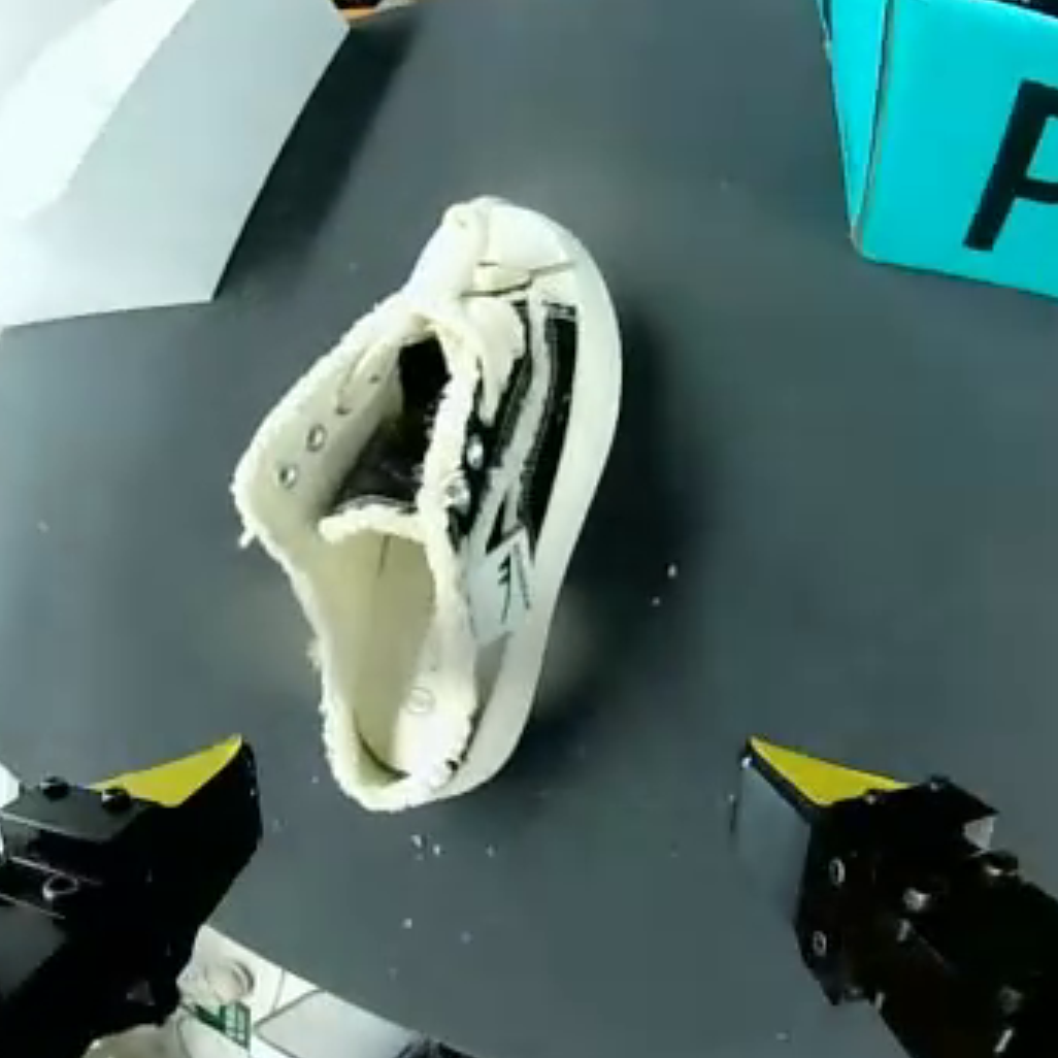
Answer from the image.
Question: the shoe near (434,502), width
Answer in cm.
Answer: Approximately 13.1 cm.

Question: How far into the scene is the shoe near (434,502), counting from the camera in cm?
Answer: Approximately 18.6 cm.

Question: How far into the scene is the white box near (140,119), counting from the camera in cm?
Answer: Approximately 29.5 cm.

